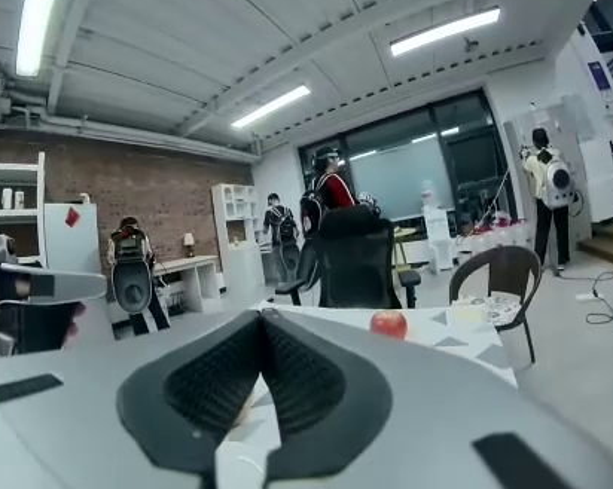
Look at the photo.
Q1. The red apple — depth?
A1. 0.46 metres

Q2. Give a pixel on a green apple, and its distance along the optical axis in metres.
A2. no green apple in view

Q3. Next, the distance between the surface at 438,107 and the surface at 345,210.
A3. 3.33 metres

